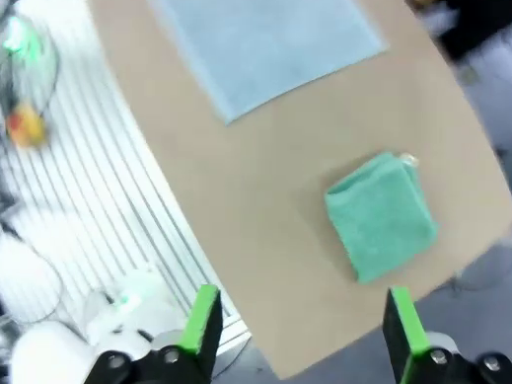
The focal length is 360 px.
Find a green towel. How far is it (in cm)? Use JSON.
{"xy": [379, 214], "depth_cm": 59.8}
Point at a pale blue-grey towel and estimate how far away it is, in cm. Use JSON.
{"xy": [260, 25], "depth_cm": 59.9}
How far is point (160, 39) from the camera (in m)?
0.564
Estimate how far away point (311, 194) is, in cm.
60.6
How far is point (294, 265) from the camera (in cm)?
59.7
